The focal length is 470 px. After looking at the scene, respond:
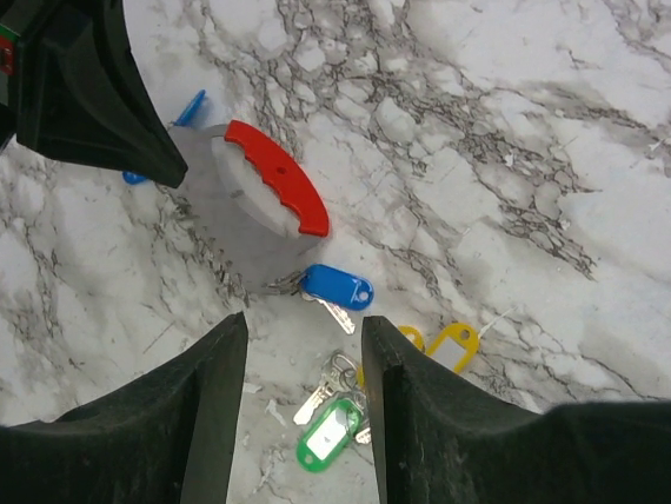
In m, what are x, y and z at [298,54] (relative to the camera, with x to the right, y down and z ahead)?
(-0.030, -0.157, 0.371)

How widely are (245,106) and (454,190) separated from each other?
176 millimetres

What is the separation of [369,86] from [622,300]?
22.2 centimetres

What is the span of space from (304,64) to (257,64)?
0.132 ft

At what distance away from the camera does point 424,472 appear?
0.215 feet

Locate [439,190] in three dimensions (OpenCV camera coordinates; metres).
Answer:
(0.069, -0.041, 0.313)

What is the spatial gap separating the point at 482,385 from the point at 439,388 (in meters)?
0.203

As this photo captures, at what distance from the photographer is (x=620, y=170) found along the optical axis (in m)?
0.294

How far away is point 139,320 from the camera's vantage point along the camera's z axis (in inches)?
12.86

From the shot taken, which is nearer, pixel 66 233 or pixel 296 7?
pixel 66 233

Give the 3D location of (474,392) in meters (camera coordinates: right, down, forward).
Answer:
(0.026, 0.026, 0.085)

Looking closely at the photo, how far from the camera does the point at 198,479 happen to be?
0.286 ft

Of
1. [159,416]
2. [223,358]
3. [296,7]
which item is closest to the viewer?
[159,416]

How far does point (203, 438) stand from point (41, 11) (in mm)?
178

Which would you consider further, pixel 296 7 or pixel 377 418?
pixel 296 7

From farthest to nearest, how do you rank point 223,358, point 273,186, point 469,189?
1. point 273,186
2. point 469,189
3. point 223,358

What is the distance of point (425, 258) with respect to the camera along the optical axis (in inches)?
11.83

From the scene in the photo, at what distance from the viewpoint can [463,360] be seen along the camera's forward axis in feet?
0.878

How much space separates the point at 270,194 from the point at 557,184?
192mm

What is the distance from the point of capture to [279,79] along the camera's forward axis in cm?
36.7

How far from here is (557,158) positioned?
0.304 m

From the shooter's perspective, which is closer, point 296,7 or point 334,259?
point 334,259

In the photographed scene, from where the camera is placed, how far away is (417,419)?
2.83 inches
